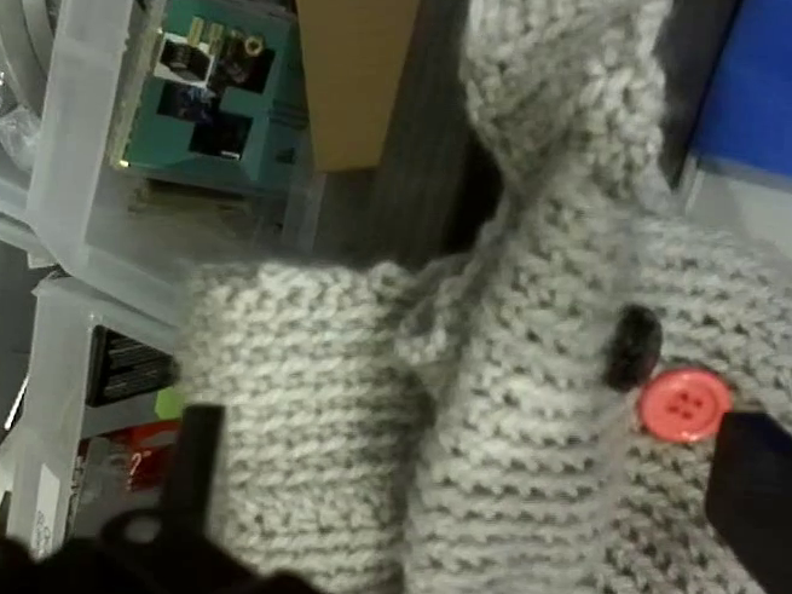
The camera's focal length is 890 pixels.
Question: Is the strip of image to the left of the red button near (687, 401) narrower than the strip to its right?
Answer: no

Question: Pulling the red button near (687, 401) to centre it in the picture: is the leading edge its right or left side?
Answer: left

